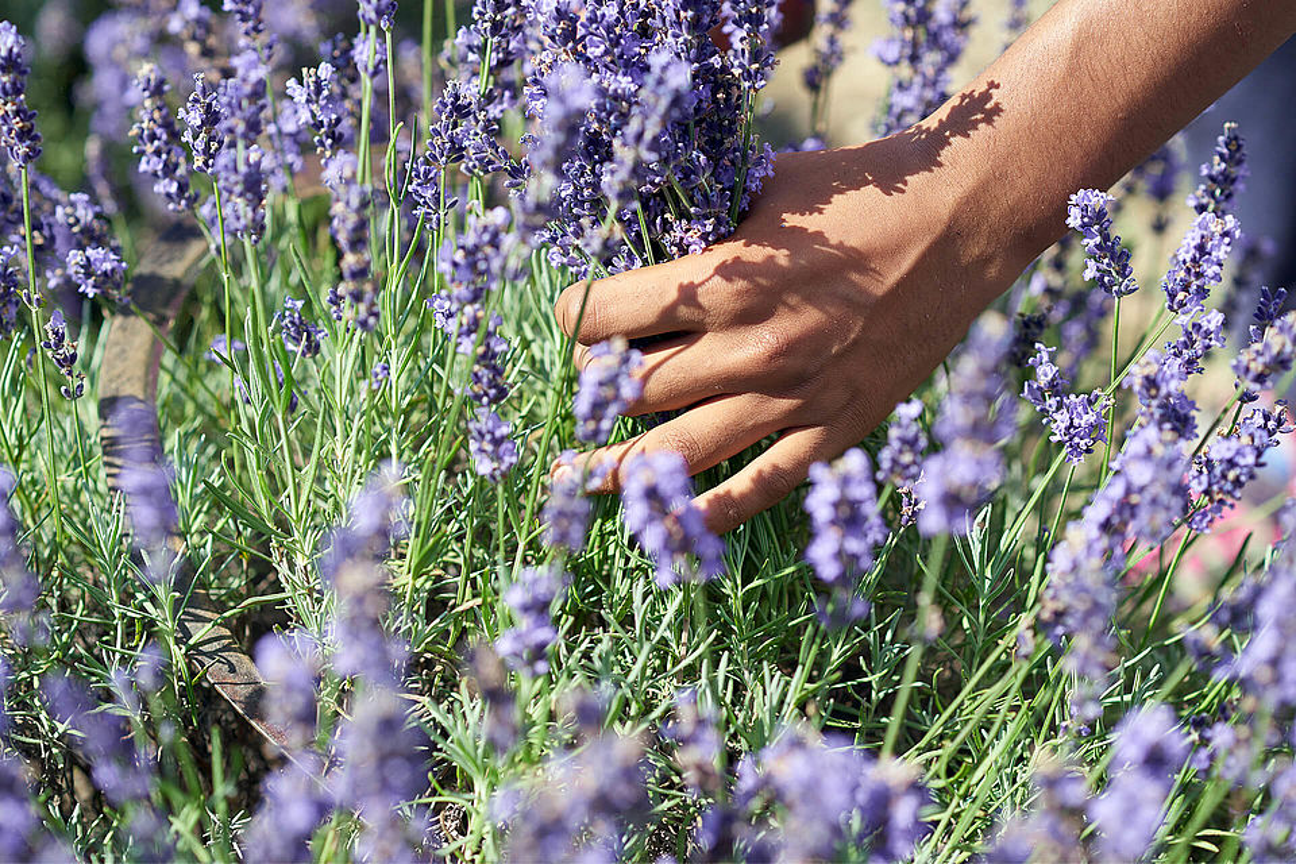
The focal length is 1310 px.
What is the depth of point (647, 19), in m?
0.51
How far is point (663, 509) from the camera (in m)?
0.40
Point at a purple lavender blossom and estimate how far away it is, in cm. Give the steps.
Position in the image: (967, 434)
Opposite edges: (945, 531), (996, 317)
Size in the image = sqrt((996 - 945)^2 + (531 - 317)^2) = 220 px
Actual size ≈ 6.0 cm
Distance from the camera = focal length * actual size / size in the image = 1310 * 6.0 / 220 = 35.7 cm
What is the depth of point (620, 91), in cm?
46.8
